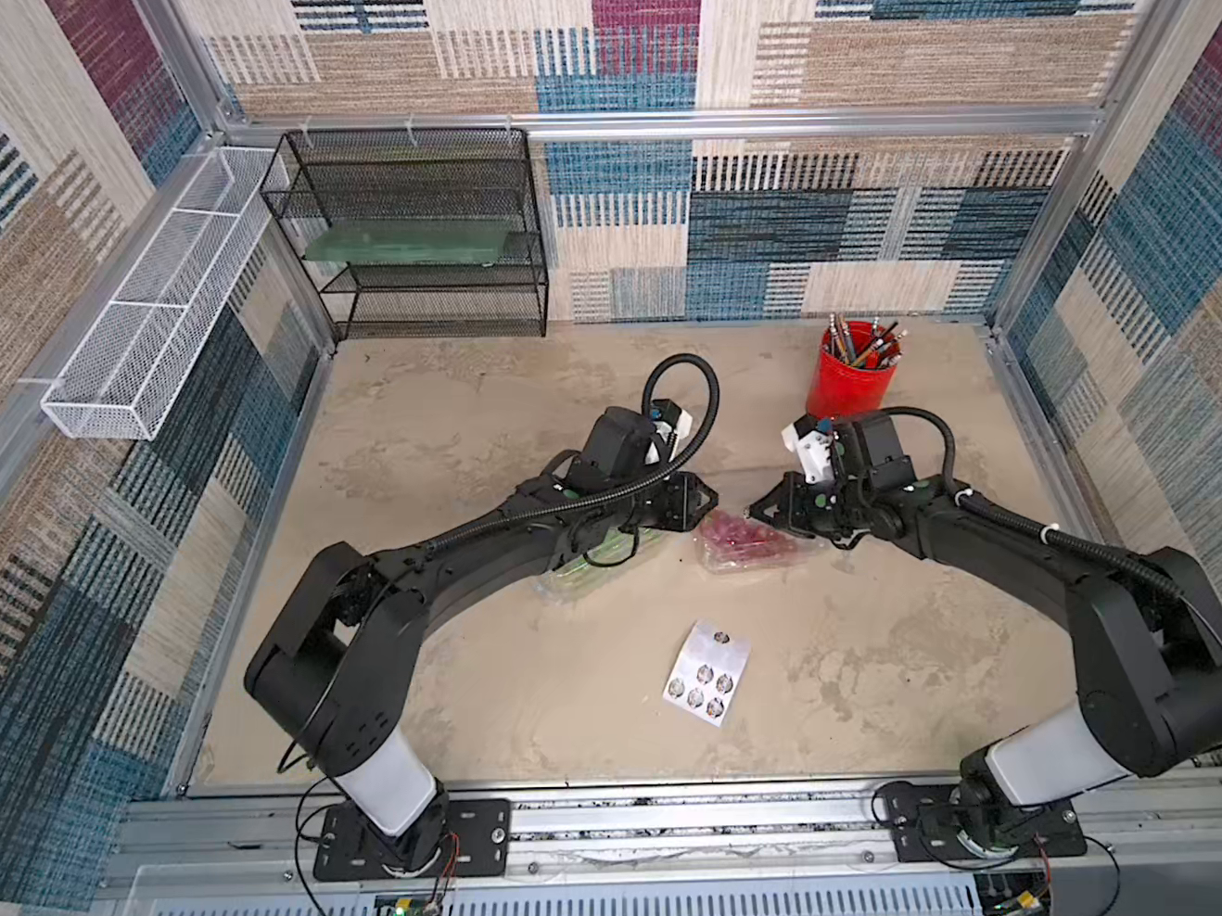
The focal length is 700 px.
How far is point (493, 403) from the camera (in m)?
1.144
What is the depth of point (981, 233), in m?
1.142
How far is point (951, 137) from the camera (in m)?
1.007
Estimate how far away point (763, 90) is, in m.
0.949
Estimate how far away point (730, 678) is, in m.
0.835
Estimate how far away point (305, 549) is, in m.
0.969
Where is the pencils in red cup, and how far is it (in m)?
(883, 349), 0.985 m
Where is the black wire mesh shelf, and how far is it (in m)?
(431, 235), 1.003 m
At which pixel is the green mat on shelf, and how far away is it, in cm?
(352, 242), 99.3 cm
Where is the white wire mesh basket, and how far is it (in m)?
(115, 391), 0.704 m
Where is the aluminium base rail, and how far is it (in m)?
(759, 858), 0.741 m
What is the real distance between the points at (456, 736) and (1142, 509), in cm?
92.2
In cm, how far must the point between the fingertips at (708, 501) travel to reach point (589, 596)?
21.0
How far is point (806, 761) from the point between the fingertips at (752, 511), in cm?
29.0
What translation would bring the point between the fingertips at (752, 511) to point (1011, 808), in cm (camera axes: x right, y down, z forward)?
19.3, 22.7, -26.3
